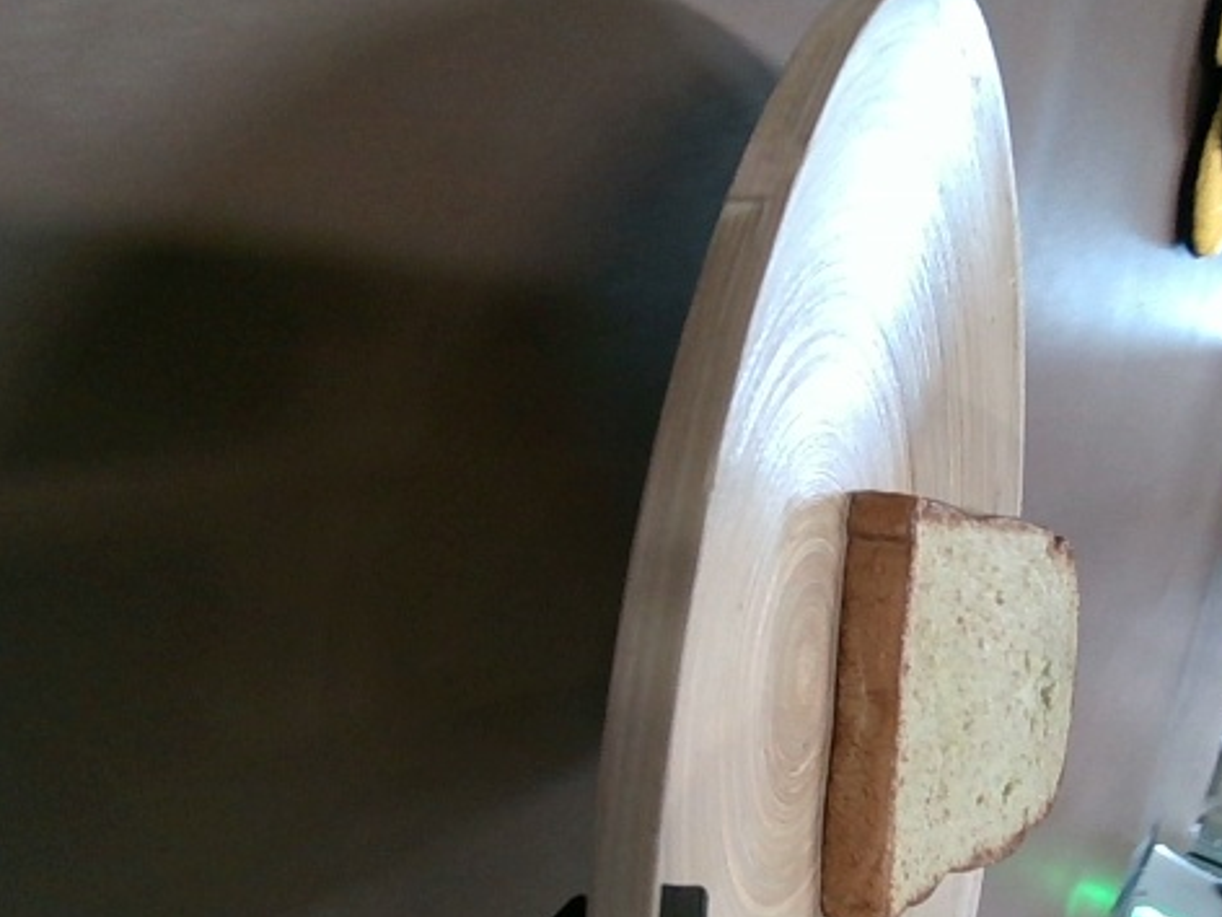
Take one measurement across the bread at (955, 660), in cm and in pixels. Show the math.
Physical size ≈ 10.3 cm
Endpoints: (938, 881), (967, 515)
Size in pixels = √((967 − 938)² + (881 − 515)²) = 367 px
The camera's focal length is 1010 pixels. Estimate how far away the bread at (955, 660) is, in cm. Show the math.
Distance from the camera = focal length × physical size ÷ size in pixels = 1010 × 10.3 ÷ 367 = 28.3 cm
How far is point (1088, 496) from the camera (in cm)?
58.8
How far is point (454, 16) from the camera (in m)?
0.163
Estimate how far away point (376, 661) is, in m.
0.187
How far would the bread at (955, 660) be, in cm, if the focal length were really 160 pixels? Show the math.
Distance from the camera = focal length × physical size ÷ size in pixels = 160 × 10.3 ÷ 367 = 4.5 cm
